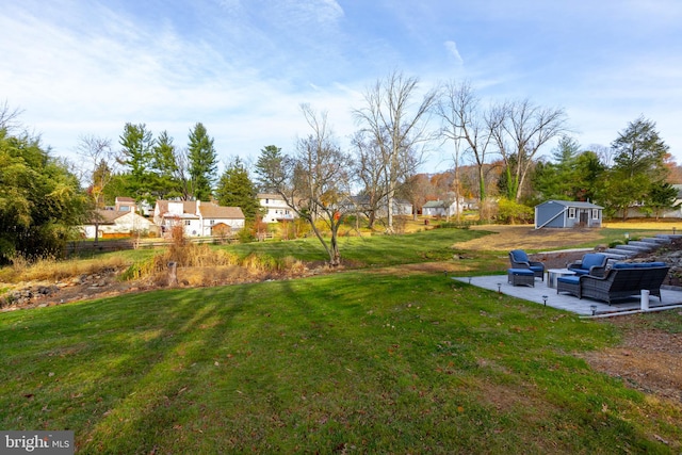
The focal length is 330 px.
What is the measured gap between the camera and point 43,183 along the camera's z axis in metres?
16.1

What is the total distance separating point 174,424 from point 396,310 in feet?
15.1

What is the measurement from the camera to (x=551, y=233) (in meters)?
25.7

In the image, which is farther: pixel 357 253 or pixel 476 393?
pixel 357 253

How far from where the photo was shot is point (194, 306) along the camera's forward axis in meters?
8.00

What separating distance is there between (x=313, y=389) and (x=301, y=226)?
3007cm

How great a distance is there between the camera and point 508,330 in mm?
5430

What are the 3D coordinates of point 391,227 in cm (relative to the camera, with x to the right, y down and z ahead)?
(543, 0, 3506)

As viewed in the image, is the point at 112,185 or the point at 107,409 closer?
the point at 107,409

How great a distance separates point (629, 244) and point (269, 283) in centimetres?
1399

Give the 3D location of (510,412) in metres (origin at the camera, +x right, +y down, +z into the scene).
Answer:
(1.65, 1.81, 3.18)

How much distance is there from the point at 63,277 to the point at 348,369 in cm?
1618

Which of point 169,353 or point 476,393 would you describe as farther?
point 169,353

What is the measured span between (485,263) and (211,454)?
14368mm

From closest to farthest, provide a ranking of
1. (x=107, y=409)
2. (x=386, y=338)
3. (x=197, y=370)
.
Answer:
(x=107, y=409) → (x=197, y=370) → (x=386, y=338)

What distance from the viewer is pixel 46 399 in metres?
3.63

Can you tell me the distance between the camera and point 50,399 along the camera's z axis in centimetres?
362

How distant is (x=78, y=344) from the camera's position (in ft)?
17.8

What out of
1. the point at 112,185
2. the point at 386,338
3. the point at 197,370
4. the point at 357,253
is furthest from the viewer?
the point at 112,185

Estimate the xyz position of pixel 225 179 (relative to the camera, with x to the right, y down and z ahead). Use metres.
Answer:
(-17.55, -7.28, 49.62)

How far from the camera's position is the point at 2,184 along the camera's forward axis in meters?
14.1

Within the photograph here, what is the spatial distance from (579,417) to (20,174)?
2063cm

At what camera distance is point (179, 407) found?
11.3 ft
